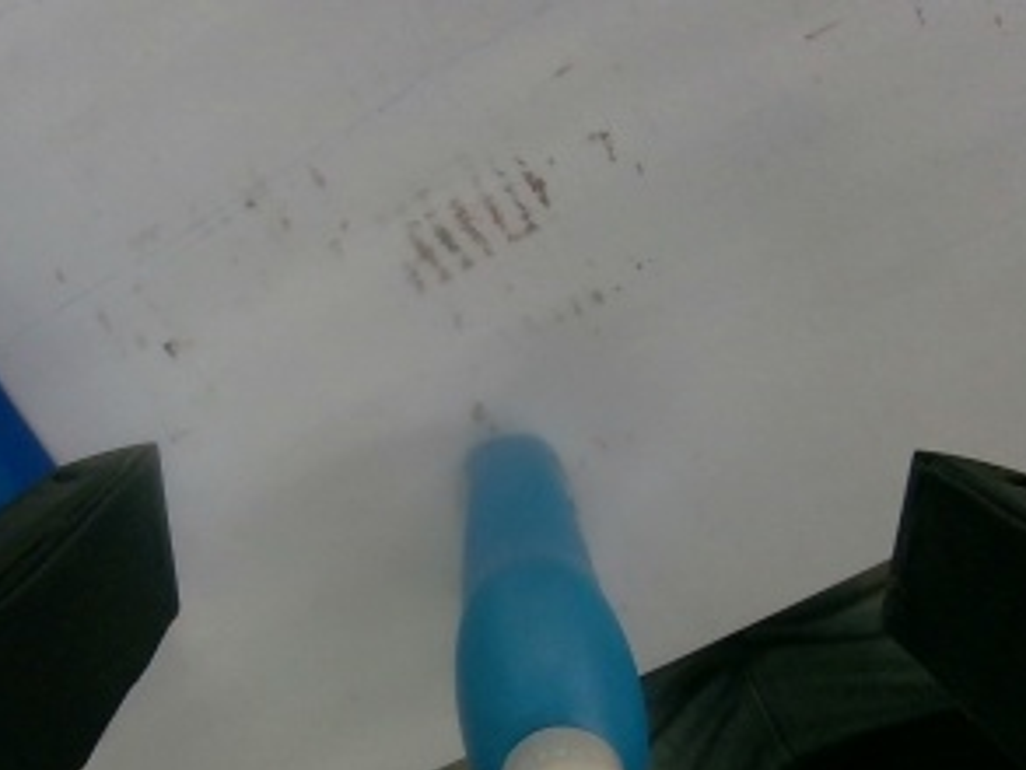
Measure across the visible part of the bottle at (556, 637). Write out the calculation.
Physical size: about 4.6 cm
Endpoints: (461, 645), (622, 632)
Apparent size = sqrt((622 - 461)^2 + (645 - 632)^2) = 162 px
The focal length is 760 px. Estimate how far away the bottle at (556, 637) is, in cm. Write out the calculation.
Depth = focal length * physical size / apparent size = 760 * 4.6 / 162 = 21.6 cm
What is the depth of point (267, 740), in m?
0.402
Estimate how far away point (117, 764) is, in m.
0.407
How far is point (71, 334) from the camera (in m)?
0.347
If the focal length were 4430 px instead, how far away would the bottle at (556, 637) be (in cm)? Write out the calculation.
Depth = focal length * physical size / apparent size = 4430 * 4.6 / 162 = 125.8 cm
